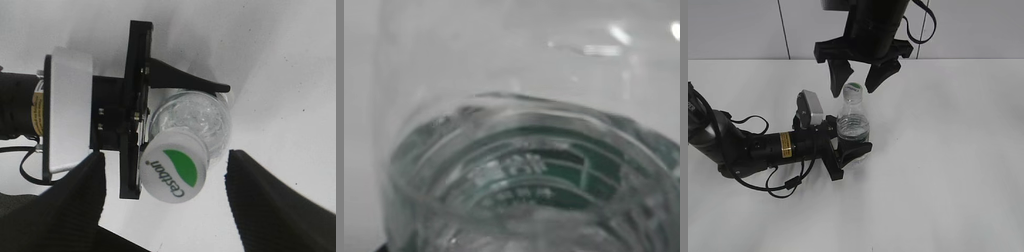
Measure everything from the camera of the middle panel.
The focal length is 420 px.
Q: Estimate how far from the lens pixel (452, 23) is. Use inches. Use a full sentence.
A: In camera coordinates, pixel (452, 23) has a depth of 14.8 inches.
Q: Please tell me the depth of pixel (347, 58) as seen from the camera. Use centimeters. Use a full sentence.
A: The estimated depth of pixel (347, 58) from the camera is 34.4 centimeters.
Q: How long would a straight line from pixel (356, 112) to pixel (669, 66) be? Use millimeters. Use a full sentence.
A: The distance of pixel (356, 112) from pixel (669, 66) is about 237 millimeters.
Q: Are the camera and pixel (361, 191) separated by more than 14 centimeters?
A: Yes.
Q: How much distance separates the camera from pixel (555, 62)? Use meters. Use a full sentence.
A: From the lens, pixel (555, 62) is about 0.335 meters away.
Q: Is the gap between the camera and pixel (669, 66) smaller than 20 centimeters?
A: No.
